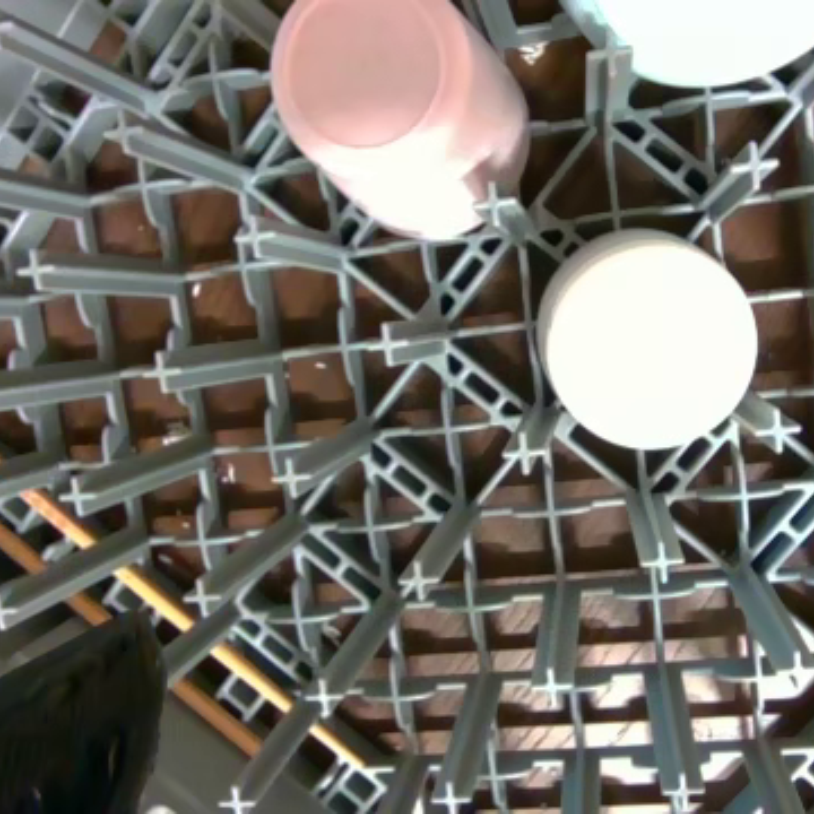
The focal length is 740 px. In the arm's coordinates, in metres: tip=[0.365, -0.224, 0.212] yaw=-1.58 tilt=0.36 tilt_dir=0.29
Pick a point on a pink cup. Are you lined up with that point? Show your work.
Pink cup: pixel (394, 89)
Where the gripper would land: (570, 446)
Gap right in the picture ≈ -0.044 m
Gap up in the picture ≈ 0.110 m
Picture right, in the arm's axes = (cos(yaw), sin(yaw)) = (cos(-1.58), sin(-1.58)) = (-0.009, -1.000)
Picture up, in the arm's axes = (-sin(yaw), cos(yaw)) = (1.000, -0.009)
Move = gap right × picture right + gap up × picture up = -0.044 × (-0.009, -1.000) + 0.110 × (1.000, -0.009) = (0.110, 0.043) m
Target = tip + move = (0.365, -0.224) + (0.110, 0.043) = (0.475, -0.181) m
Length of the move = √(0.110² + 0.043²) = 0.118 m
Lined up (within 0.02 m)? 0.118 ≥ 0.02, so no
